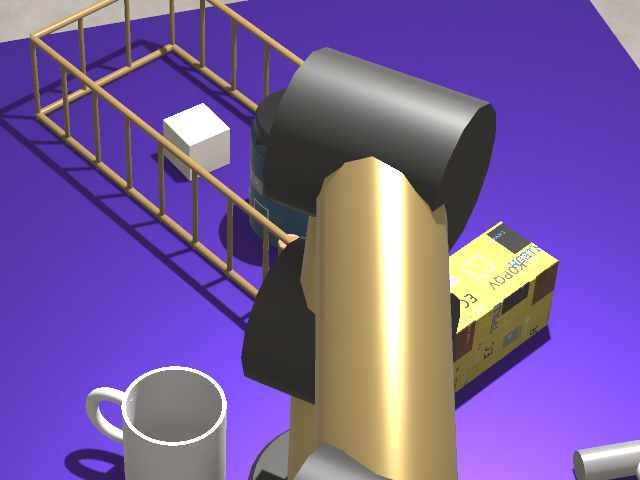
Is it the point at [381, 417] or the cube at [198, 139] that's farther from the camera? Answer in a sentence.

Looking at the point at [381, 417] and the cube at [198, 139], the one further back is the cube at [198, 139].

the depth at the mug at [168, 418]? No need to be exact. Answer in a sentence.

The camera is separated from the mug at [168, 418] by 5 feet.

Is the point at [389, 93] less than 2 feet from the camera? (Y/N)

N

